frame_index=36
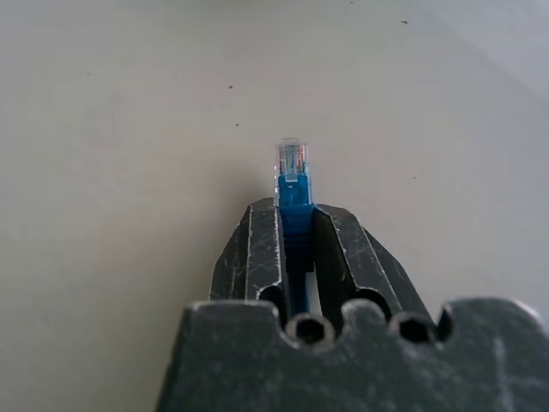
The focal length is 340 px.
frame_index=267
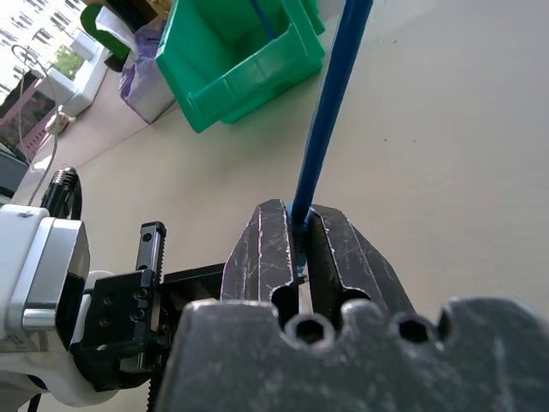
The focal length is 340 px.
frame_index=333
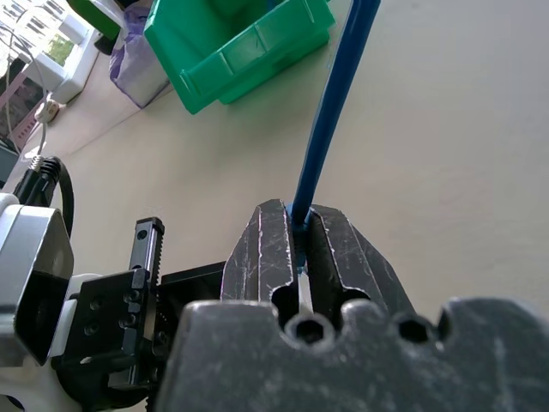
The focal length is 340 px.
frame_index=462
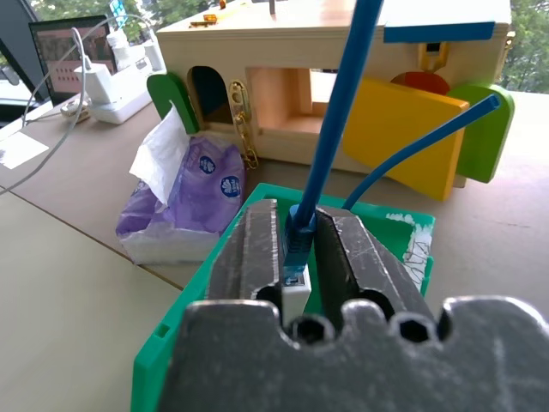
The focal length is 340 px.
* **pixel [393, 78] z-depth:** 26 centimetres
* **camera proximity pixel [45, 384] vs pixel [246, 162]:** pixel [45, 384]
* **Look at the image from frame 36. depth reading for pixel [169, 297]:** 10 centimetres
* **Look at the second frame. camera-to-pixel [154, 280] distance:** 16 centimetres
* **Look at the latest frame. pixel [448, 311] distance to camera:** 6 centimetres
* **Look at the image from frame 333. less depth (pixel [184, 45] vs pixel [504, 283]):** pixel [504, 283]
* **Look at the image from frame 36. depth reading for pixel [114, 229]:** 11 centimetres
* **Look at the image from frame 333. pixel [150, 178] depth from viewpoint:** 31 centimetres
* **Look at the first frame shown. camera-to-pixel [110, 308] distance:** 10 centimetres
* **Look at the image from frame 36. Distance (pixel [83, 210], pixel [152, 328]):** 5 centimetres
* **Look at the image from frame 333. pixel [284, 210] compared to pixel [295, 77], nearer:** pixel [284, 210]
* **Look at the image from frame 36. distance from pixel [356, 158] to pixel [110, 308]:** 9 centimetres
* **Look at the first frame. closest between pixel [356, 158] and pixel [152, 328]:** pixel [152, 328]
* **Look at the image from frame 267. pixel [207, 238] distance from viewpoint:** 25 centimetres
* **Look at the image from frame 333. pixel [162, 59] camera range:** 25 centimetres
